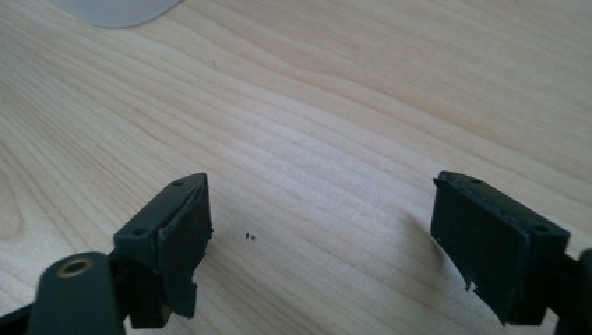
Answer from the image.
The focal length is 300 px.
> Report the depth value at the spot at 478,168. In metres, please. Number only.
0.117
> Please verify whether the lens is less than 0.067 m from the spot at 35,46. Write 1 for yes and 0 for no.
0
> How far does the spot at 468,296 lie from the point of view of this shot? In metres, please. Number only.
0.095
